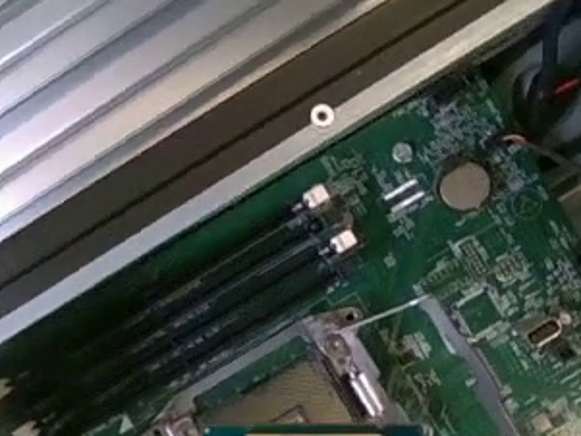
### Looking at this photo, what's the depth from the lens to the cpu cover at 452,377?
0.309 m.

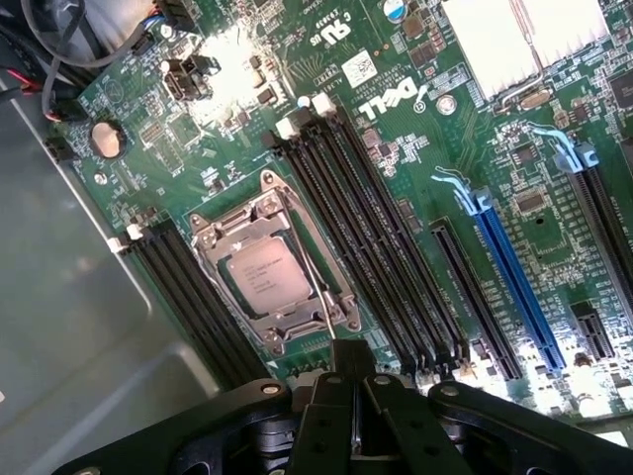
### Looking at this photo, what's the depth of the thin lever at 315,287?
0.211 m.

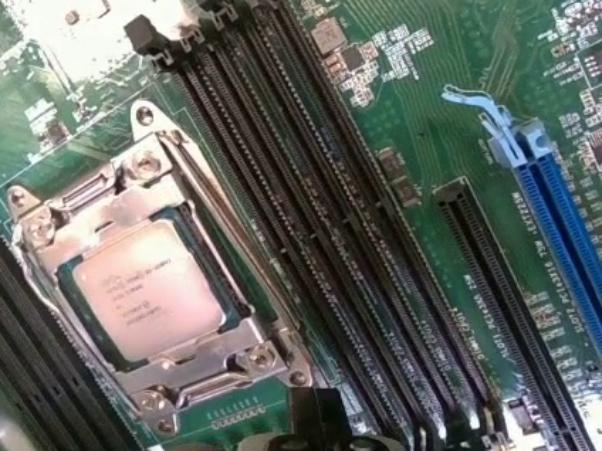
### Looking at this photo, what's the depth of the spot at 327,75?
0.149 m.

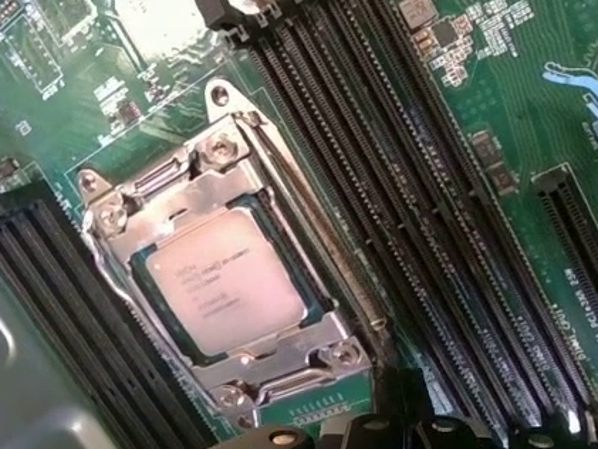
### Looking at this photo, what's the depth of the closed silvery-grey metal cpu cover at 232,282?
0.165 m.

